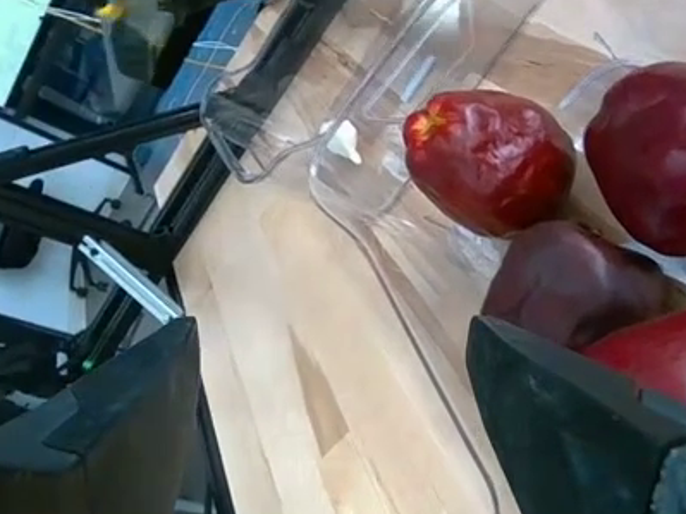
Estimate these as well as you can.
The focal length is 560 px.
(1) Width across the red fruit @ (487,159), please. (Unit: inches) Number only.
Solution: 3.1
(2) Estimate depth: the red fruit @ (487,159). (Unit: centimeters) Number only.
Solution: 26.0
